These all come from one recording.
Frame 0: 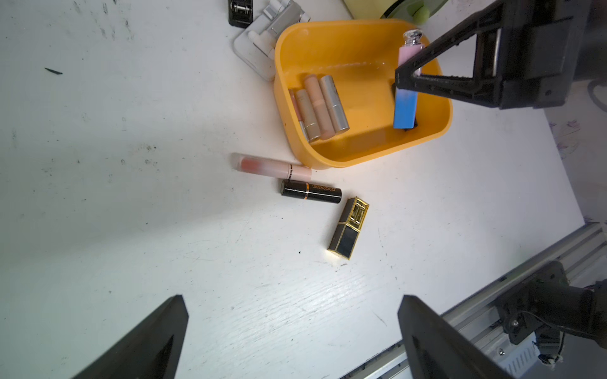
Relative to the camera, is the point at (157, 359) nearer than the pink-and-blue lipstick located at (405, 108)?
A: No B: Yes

B

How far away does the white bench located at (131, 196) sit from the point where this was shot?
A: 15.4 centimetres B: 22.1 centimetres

B

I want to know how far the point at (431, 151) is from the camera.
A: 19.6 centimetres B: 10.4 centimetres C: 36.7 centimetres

C

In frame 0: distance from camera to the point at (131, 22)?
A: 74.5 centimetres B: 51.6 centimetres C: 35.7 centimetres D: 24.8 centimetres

D

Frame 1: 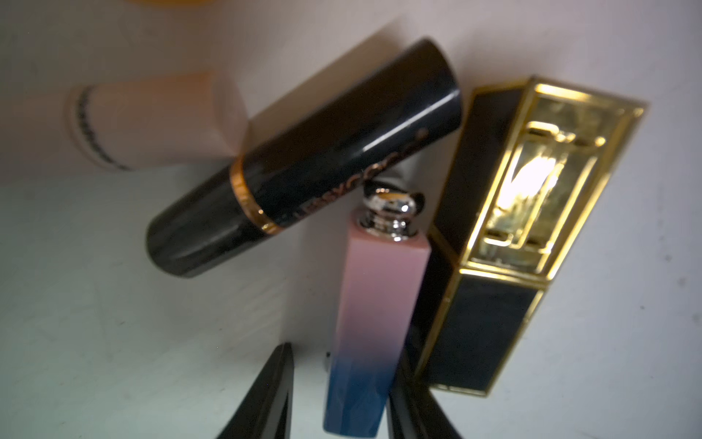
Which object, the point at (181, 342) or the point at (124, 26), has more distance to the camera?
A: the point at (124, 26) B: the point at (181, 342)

B

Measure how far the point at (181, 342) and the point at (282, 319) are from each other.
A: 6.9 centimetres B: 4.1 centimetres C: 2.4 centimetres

B

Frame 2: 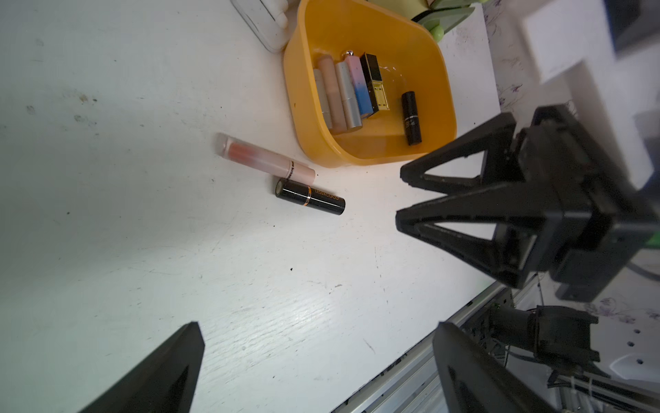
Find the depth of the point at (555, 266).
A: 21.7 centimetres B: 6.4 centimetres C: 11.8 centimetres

C

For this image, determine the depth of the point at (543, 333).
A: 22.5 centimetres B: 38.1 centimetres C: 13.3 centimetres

B

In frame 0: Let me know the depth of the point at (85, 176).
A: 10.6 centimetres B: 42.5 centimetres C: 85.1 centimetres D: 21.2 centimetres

D

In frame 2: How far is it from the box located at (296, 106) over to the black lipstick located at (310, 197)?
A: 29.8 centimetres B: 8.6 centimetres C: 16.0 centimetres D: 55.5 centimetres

B

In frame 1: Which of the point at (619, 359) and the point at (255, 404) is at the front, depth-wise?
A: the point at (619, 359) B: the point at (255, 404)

B

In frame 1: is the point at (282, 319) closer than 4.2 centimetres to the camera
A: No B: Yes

A

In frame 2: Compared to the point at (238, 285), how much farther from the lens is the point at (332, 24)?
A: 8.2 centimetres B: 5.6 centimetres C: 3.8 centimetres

C

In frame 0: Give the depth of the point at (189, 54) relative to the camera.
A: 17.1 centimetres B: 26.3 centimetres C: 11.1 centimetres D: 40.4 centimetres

B

